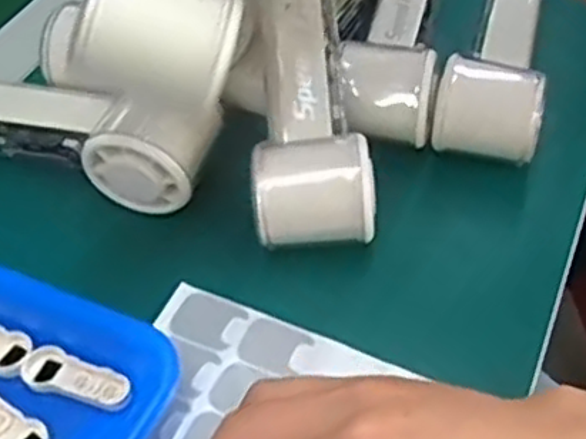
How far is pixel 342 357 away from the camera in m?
0.416

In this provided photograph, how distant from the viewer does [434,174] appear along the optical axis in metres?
0.471

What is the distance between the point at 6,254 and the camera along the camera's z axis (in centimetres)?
49.1

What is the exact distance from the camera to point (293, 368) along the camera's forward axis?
16.23 inches

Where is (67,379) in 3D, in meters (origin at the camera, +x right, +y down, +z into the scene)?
(-0.100, 0.072, 0.413)

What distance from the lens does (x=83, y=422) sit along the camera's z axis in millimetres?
404

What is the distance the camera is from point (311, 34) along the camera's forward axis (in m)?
0.433

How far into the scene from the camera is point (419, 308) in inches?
17.47

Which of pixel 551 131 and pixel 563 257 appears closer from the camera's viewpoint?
pixel 563 257

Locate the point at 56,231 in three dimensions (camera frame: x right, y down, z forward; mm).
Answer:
(-125, 5, 486)

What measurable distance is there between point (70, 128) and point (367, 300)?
0.182m

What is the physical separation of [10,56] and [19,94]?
35 millimetres

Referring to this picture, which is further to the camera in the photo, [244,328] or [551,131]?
[551,131]

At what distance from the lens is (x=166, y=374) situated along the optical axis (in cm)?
39.3

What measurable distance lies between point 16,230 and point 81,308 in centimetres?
9.6

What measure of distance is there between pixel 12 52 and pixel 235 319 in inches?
8.42

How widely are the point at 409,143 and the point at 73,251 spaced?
193 mm

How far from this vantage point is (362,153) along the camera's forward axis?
420 mm

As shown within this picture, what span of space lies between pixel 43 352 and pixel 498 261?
0.231 m

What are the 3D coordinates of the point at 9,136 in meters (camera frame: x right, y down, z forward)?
(-0.151, -0.047, 0.489)
